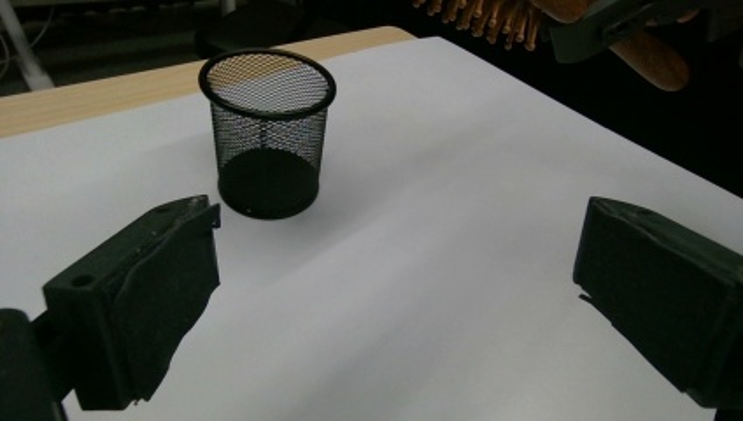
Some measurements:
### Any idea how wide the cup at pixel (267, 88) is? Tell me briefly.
The real-world width of the cup at pixel (267, 88) is close to 2.9 inches.

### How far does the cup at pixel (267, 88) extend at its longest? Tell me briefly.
The longest measurement of the cup at pixel (267, 88) is around 5.0 inches.

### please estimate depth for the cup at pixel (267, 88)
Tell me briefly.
From where the picture was taken, the cup at pixel (267, 88) is about 12.0 inches away.

